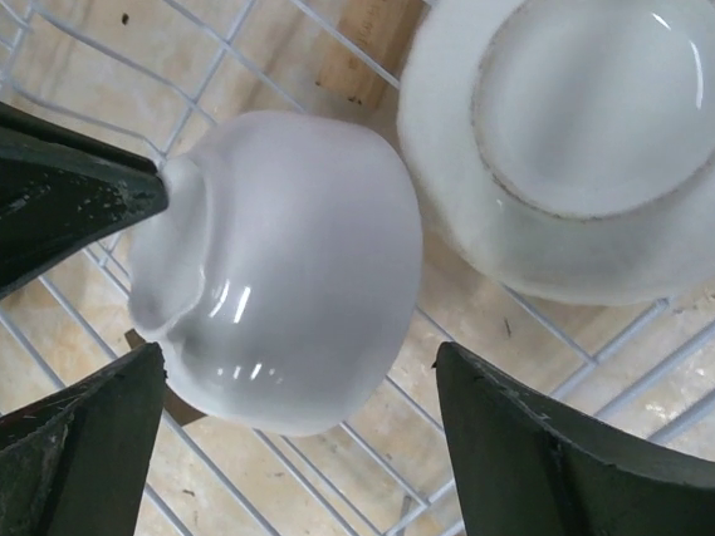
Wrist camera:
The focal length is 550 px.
Give the depth of point (x=525, y=344) relative to the camera. Give it in meters. Tell me briefly.

Maybe 0.226 metres.

does point (x=264, y=254) exceed 0.3 metres in distance from the camera
Reply YES or NO.

NO

Depth check: which is nearer the camera, point (x=367, y=112) or point (x=390, y=185)? Answer in a sentence.

The nearer one is point (x=390, y=185).

What is the distance between the camera and point (x=225, y=411)? Give it in meters. Tell me briefly.

About 0.152 metres from the camera.

Which is farther from the spot the photo was taken from, point (x=499, y=397) or point (x=251, y=122)? Answer in a sentence.

Point (x=251, y=122) is the farther one.

